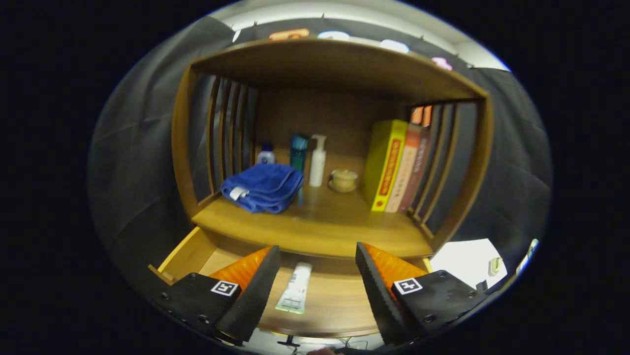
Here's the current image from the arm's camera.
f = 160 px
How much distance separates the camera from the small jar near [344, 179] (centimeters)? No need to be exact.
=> 53 cm.
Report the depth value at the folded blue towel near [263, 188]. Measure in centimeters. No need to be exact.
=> 38 cm.
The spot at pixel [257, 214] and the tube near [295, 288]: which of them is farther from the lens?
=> The spot at pixel [257, 214].
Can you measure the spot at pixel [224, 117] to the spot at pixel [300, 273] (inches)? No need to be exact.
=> 19 in.
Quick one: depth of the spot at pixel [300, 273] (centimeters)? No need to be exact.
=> 31 cm.
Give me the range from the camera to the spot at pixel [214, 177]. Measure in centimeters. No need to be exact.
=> 37 cm.
